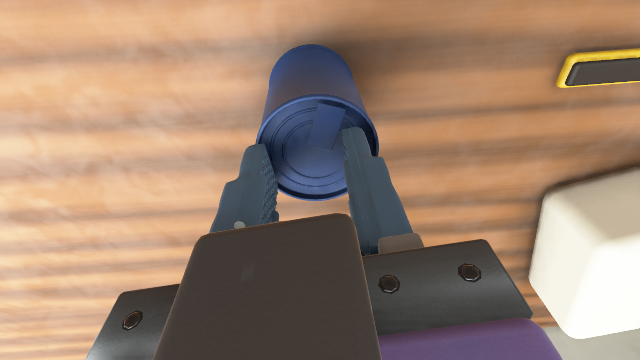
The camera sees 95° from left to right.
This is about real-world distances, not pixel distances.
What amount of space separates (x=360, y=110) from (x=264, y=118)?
5.0cm

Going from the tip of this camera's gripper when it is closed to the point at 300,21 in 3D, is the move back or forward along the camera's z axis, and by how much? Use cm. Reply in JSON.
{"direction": "forward", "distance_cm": 4.5}

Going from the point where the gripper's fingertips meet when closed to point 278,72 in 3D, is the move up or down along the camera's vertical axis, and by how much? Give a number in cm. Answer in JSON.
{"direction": "up", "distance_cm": 5.8}

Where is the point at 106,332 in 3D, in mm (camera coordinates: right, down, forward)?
(-50, 36, 69)

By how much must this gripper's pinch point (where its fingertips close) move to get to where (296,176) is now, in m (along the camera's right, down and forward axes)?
(-0.007, 0.009, 0.012)

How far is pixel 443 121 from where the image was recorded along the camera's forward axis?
10.10 inches

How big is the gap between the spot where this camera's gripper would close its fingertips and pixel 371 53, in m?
0.111

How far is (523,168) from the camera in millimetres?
294

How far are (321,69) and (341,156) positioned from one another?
52mm

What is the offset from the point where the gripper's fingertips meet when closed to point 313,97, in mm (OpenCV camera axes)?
(3, -27, -20)

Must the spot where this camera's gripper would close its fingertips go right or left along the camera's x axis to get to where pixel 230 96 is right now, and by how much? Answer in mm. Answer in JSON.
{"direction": "left", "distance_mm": 64}

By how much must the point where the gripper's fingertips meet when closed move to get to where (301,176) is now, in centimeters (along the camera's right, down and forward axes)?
(-0.4, 0.9, 1.2)

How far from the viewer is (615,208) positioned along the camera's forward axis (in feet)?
0.873

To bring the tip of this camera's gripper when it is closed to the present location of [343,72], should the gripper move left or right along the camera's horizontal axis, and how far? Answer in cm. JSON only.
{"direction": "right", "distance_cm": 2.1}

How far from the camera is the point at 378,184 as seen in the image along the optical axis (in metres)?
0.109

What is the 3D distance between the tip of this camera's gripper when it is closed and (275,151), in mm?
18

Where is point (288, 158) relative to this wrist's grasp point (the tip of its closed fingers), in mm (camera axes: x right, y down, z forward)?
(-11, 0, 4)

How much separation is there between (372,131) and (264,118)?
5.6 centimetres

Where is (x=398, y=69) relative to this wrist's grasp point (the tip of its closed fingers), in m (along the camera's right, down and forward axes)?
(0.066, -0.073, 0.069)

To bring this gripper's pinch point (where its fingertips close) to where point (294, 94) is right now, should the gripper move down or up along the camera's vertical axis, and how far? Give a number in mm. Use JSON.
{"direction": "up", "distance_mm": 31}
